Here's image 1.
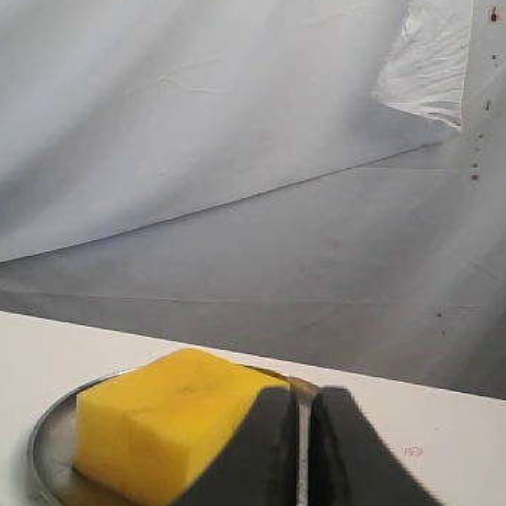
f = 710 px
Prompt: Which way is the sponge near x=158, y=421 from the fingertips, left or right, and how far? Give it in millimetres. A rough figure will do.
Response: 87 millimeters left

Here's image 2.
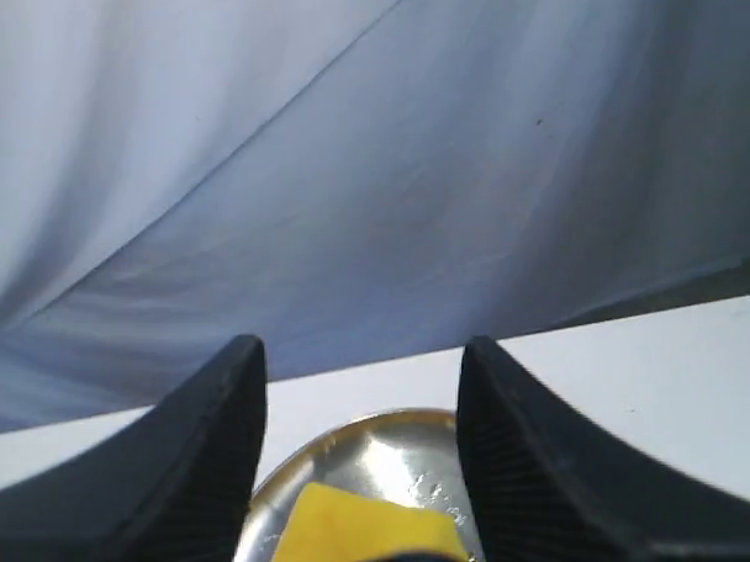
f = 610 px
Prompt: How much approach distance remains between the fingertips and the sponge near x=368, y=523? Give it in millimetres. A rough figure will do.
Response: about 180 millimeters

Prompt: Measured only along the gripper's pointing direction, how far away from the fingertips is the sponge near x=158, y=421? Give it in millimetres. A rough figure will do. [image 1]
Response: about 303 millimeters

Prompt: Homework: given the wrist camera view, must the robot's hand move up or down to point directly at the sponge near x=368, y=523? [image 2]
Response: down

